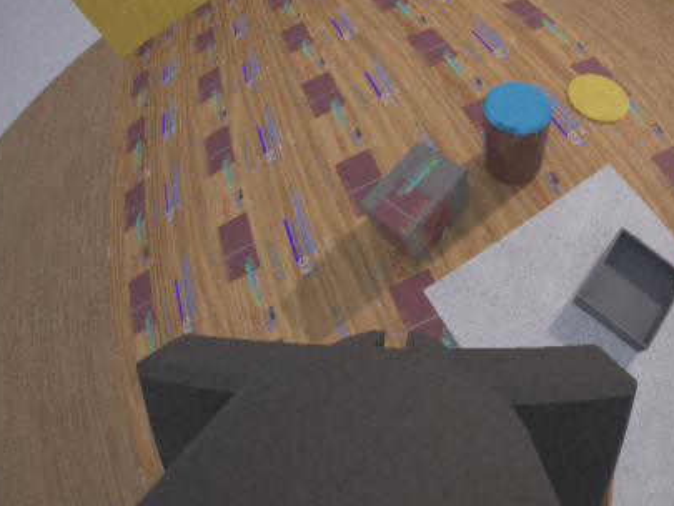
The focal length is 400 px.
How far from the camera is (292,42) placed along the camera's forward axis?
67.8 cm

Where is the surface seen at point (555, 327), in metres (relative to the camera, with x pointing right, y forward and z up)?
(0.226, 0.364, -0.079)

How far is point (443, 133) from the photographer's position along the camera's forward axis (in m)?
0.493

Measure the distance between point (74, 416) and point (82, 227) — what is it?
1.151 meters

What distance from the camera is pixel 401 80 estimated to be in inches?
21.72

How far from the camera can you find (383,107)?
54.2 cm

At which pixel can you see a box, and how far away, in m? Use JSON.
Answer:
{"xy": [418, 202], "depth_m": 0.379}

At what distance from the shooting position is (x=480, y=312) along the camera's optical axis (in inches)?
15.66

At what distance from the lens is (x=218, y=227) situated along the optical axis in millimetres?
561

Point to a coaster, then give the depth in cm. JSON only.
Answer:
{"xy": [598, 99], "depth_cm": 43.2}

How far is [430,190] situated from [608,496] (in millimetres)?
366

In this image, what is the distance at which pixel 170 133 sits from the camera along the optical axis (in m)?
0.693

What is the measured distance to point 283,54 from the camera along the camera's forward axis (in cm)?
67.0

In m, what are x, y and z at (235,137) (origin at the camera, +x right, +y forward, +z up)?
(-0.171, 0.621, 0.188)

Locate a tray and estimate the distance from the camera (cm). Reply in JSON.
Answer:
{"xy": [631, 290], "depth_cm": 34.1}

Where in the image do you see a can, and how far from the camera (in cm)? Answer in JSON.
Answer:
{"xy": [515, 132], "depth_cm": 34.3}
